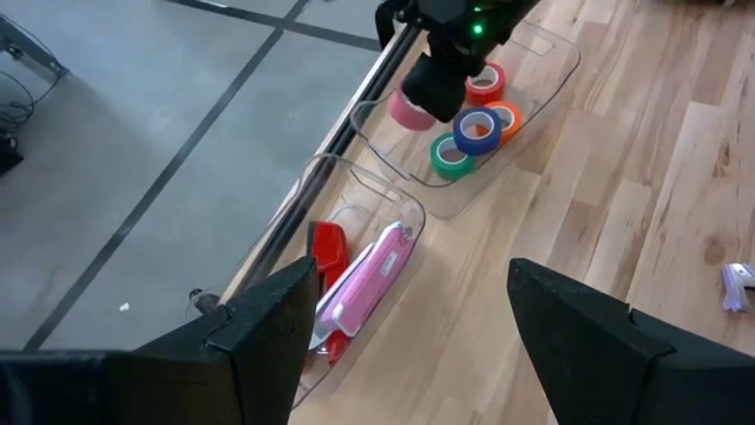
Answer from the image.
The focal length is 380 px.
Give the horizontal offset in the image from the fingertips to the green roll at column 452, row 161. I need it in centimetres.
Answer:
I need to move sideways to line up with the green roll at column 452, row 161, and the move is 8.6 centimetres to the right.
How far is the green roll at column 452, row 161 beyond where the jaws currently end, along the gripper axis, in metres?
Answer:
For the fingertips to be even with the green roll at column 452, row 161, the arm must advance 0.412 metres.
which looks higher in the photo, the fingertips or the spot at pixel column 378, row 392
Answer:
In the photo, the fingertips appear higher than the spot at pixel column 378, row 392.
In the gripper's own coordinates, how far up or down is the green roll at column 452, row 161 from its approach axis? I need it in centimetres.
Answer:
For the arm to point straight at the green roll at column 452, row 161, its up/down shift in the gripper frame is 5.1 centimetres down.
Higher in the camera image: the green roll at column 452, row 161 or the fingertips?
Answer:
The green roll at column 452, row 161 is higher in the camera image.
